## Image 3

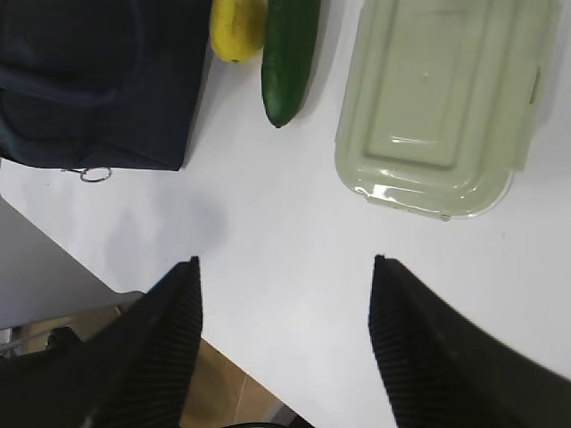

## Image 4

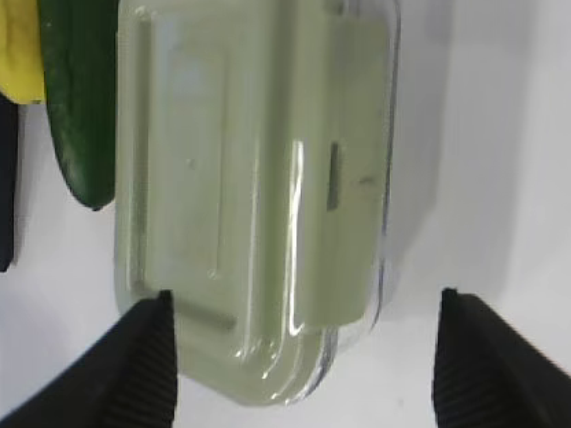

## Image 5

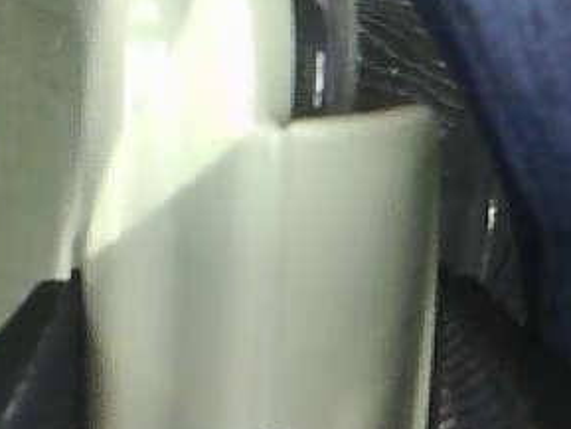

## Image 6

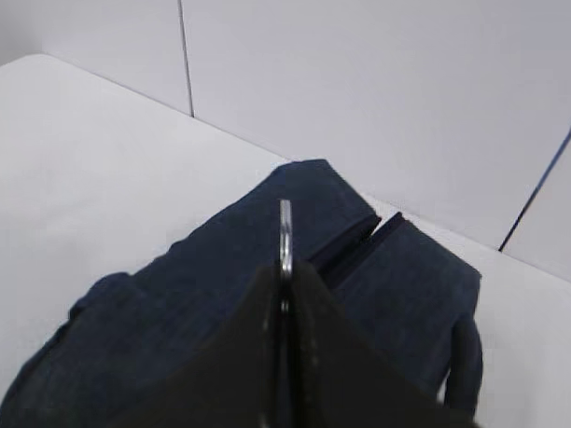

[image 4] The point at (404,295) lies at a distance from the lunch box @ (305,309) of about 58 mm.
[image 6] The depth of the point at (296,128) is 495 mm.
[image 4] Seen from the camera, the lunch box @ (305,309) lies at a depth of 193 mm.
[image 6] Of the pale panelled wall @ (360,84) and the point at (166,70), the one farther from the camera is the point at (166,70).
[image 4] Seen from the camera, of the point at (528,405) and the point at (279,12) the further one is the point at (279,12).
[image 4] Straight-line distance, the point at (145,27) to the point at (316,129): 83 mm.
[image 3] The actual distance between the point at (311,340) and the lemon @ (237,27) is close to 267 mm.
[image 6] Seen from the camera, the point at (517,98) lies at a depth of 354 mm.
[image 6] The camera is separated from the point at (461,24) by 342 mm.
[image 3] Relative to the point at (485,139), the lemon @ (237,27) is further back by 139 mm.
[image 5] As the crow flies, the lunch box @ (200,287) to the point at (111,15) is 29 mm.
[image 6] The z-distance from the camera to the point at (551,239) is 421 mm.
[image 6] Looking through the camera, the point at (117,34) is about 557 mm away.
